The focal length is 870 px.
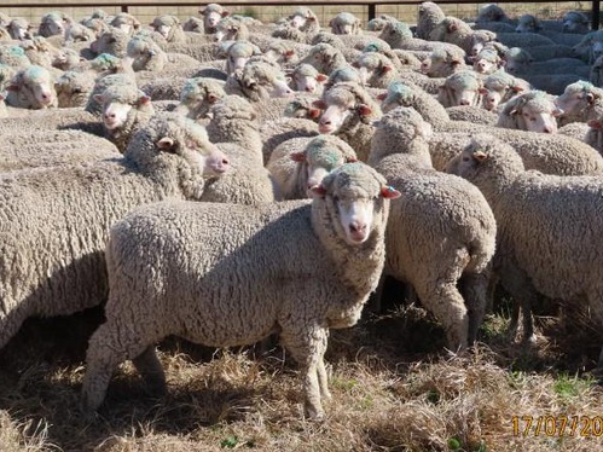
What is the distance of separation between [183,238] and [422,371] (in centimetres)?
148

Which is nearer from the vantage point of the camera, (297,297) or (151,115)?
(297,297)

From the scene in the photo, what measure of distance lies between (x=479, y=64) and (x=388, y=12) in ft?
43.2

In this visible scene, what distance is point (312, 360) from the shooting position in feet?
13.4

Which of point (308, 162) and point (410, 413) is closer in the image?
point (410, 413)

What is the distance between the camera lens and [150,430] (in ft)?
13.1

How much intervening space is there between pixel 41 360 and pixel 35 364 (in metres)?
0.08

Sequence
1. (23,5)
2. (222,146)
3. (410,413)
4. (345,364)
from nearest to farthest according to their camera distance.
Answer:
(410,413) → (345,364) → (222,146) → (23,5)

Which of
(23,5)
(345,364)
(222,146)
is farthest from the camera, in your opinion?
(23,5)

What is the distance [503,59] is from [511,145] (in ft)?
18.3

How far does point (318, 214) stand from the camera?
4.09 metres

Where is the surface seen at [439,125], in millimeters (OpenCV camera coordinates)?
(1057, -775, 6701)

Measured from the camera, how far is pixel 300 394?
170 inches

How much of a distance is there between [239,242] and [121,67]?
5.09 metres

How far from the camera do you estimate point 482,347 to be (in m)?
4.72

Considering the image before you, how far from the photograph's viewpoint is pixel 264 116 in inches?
288

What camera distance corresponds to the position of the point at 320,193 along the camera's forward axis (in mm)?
4052

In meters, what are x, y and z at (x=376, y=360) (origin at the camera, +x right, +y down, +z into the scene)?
(0.40, 0.73, 4.74)

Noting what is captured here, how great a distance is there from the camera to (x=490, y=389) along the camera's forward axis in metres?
4.26

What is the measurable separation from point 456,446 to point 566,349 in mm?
1458

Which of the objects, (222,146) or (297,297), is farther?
(222,146)

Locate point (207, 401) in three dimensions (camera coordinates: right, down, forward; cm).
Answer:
(-46, 87, 430)

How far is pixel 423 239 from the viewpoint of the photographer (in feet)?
15.2
